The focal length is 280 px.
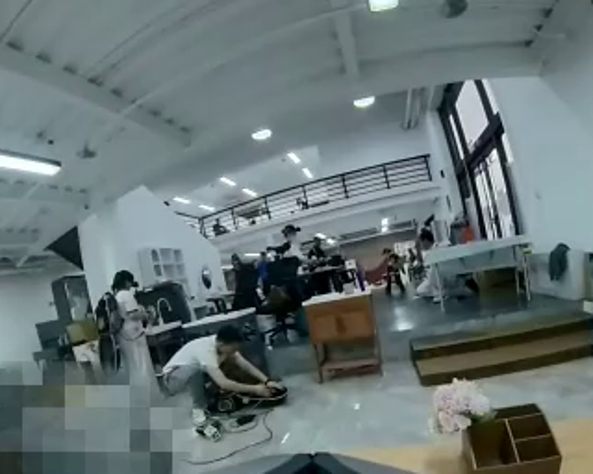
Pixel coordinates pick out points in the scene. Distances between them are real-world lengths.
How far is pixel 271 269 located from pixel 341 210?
7.136 ft

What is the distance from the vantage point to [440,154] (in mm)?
4867

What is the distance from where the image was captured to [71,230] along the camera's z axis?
4.14 meters

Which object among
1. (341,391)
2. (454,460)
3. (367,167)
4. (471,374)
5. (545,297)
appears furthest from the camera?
(367,167)

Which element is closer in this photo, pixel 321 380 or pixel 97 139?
pixel 321 380

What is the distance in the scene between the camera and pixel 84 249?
3.71 m

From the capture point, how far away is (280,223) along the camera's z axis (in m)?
5.13

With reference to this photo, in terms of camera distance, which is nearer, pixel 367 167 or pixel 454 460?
pixel 454 460

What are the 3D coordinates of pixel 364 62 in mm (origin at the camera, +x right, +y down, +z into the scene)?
(595, -1666, 2536)

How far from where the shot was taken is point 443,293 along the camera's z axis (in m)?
3.06

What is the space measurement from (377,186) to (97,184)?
439.2 centimetres

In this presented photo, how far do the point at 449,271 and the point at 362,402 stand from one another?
1.93 m

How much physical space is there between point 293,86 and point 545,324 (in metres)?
3.08

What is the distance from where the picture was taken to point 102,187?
3507mm

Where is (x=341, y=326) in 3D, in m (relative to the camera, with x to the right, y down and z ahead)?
(0.379, 0.736, 2.218)

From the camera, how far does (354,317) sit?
7.180 ft

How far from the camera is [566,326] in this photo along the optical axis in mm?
1574

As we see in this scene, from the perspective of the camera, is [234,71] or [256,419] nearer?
[256,419]

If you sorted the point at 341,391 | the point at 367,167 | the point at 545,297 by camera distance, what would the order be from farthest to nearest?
the point at 367,167 > the point at 545,297 > the point at 341,391

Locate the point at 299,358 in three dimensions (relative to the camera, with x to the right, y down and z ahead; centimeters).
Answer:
(1.9, 119.0, 258.3)

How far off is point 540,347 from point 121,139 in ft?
13.97

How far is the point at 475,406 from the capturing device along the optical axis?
421mm

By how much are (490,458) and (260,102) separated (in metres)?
3.20
